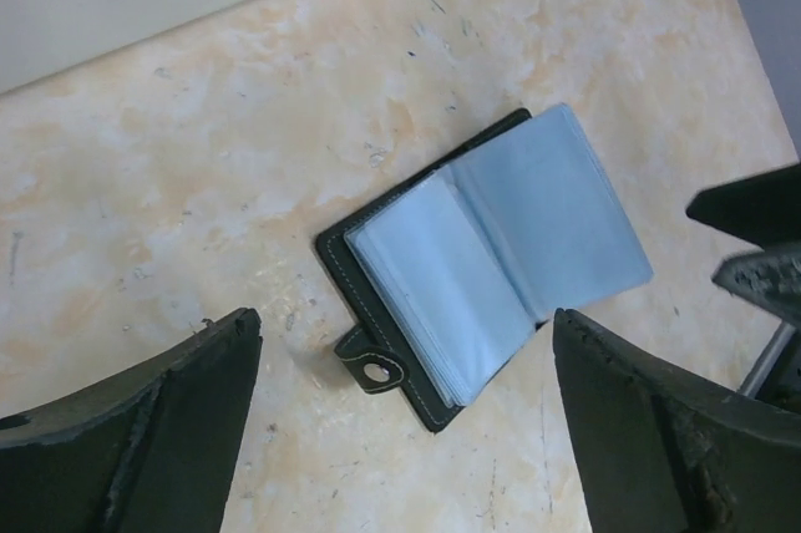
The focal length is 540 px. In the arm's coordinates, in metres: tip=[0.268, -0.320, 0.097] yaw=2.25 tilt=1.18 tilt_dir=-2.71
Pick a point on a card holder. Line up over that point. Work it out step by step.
Card holder: pixel (375, 354)
Going straight down, the gripper lands at: (300, 344)
Error right in the picture ≈ 0.027 m
Error up in the picture ≈ -0.004 m
Picture right, in the arm's axes = (cos(yaw), sin(yaw)) = (cos(2.25), sin(2.25)) = (-0.628, 0.778)
Picture up, in the arm's axes = (-sin(yaw), cos(yaw)) = (-0.778, -0.628)
Move = error right · picture right + error up · picture up = 0.027 · (-0.628, 0.778) + (-0.004) · (-0.778, -0.628) = (-0.014, 0.024) m
Goal = tip + move = (0.268, -0.320) + (-0.014, 0.024) = (0.254, -0.296) m
Distance to move = √((-0.014)² + 0.024²) = 0.028 m
Lined up to begin with (within 0.02 m)? 0.028 ≥ 0.02, so no
